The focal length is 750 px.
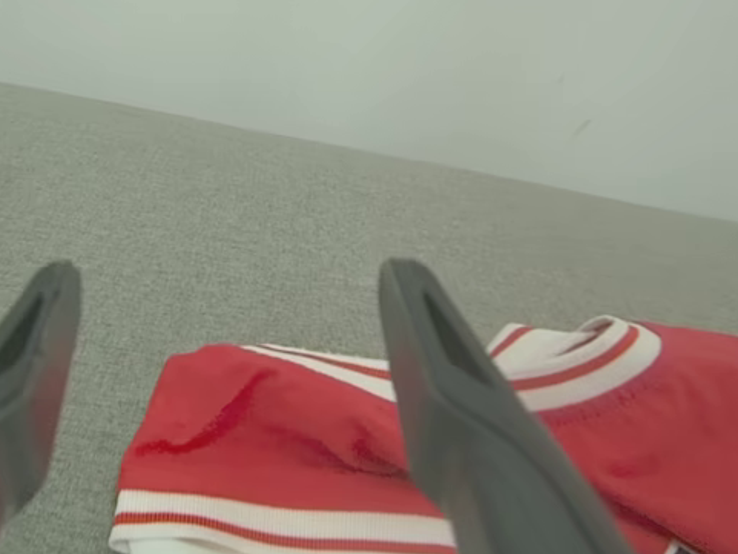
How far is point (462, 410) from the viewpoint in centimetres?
8.7

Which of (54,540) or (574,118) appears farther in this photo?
(574,118)

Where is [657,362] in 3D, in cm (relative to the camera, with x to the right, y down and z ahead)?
(9.1, 2.7, 26.1)

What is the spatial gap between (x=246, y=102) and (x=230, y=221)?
31.8cm

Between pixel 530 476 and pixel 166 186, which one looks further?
pixel 166 186

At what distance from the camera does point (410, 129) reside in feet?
2.209

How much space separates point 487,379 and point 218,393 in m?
0.156

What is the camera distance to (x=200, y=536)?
0.200 meters

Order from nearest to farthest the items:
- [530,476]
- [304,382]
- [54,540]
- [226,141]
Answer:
[530,476] < [54,540] < [304,382] < [226,141]

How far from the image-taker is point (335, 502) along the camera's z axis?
0.221 meters

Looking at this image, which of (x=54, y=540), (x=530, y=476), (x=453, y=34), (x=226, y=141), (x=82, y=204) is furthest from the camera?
(x=453, y=34)

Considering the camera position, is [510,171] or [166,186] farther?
[510,171]

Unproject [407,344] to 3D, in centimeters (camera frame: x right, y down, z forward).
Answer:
(0.5, 0.9, 9.9)

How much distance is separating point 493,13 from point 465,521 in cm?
60.6

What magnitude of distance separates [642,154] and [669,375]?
19.27 inches

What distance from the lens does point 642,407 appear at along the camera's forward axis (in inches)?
10.00

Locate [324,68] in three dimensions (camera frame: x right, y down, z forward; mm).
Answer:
(-39, -178, 638)

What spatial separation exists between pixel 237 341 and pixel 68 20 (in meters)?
0.442

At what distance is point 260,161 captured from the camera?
1.404ft

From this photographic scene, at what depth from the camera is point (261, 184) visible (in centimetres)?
40.1

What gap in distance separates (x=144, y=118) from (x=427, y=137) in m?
0.288

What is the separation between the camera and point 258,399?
233 millimetres

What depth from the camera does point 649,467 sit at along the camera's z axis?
0.806 feet
